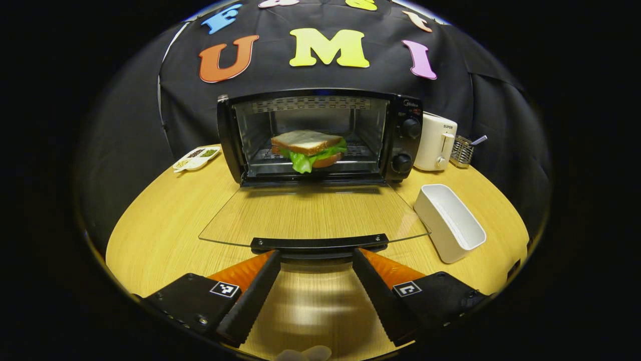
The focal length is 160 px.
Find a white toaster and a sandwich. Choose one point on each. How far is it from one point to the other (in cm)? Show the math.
White toaster: pixel (439, 127), depth ≈ 24.5 cm
Sandwich: pixel (314, 149), depth ≈ 22.4 cm
Difference in the image plane ≈ 27.4 cm
Depth difference = 24.5 - 22.4 = 2.1 cm
Straight-line distance = √(difference in the image plane² + depth difference²) = √(27.4² + 2.1²) = 27.5 cm
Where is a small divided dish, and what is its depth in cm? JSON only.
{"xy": [197, 158], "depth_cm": 37.7}
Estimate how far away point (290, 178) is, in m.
0.267
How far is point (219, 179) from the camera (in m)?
0.321
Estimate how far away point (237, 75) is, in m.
0.433
